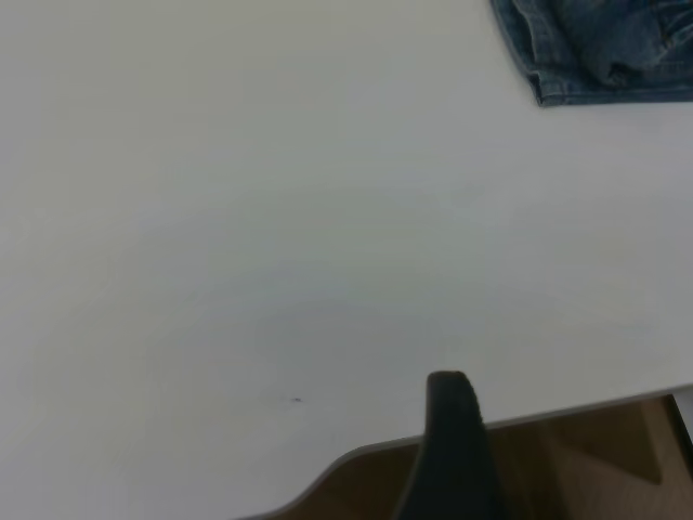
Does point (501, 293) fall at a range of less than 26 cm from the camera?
No
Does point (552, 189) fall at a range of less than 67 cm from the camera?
Yes
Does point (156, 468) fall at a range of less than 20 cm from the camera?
No
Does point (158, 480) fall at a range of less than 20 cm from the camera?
No
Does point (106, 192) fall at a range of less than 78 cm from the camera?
Yes
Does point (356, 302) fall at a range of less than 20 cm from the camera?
No
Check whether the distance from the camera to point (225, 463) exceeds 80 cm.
No
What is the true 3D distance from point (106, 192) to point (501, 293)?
They're about 26.4 cm apart.
